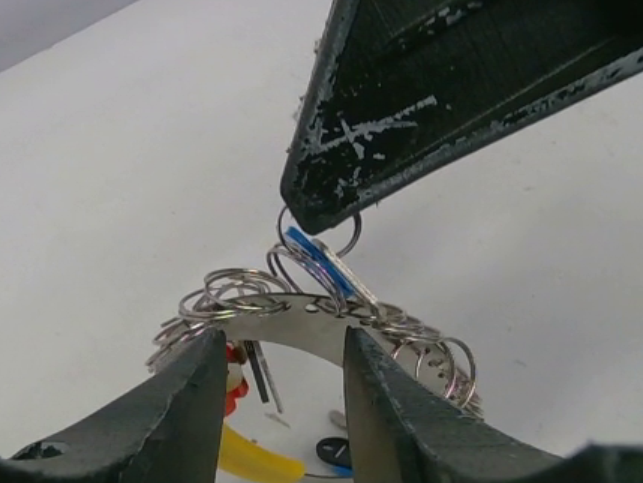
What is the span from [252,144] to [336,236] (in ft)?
0.37

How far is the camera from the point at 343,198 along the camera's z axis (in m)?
0.12

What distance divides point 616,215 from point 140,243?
11.82 inches

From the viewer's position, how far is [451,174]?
15.73 inches

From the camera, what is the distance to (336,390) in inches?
12.02

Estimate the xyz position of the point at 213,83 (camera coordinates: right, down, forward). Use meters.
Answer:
(-0.092, -0.134, 0.500)

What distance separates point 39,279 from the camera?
37.7cm

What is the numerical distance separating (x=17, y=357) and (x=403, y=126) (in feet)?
1.02

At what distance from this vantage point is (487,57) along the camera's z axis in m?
0.11

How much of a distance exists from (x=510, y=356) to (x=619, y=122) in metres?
0.21

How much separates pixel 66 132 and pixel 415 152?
0.43 m

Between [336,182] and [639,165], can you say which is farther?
[639,165]

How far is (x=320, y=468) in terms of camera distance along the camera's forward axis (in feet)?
0.91

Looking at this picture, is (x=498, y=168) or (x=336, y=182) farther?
(x=498, y=168)

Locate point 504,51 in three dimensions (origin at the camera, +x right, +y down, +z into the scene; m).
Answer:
(0.034, -0.035, 0.112)

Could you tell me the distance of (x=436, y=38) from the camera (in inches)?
4.36

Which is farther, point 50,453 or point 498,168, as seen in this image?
point 498,168

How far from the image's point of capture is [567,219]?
1.195 ft

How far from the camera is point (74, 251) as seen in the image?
15.37 inches

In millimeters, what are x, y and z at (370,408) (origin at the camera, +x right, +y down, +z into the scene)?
(8, 27, 96)

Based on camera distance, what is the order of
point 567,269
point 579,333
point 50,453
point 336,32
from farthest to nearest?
point 567,269 > point 579,333 > point 336,32 > point 50,453

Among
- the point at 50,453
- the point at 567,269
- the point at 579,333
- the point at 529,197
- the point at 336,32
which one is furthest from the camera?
the point at 529,197
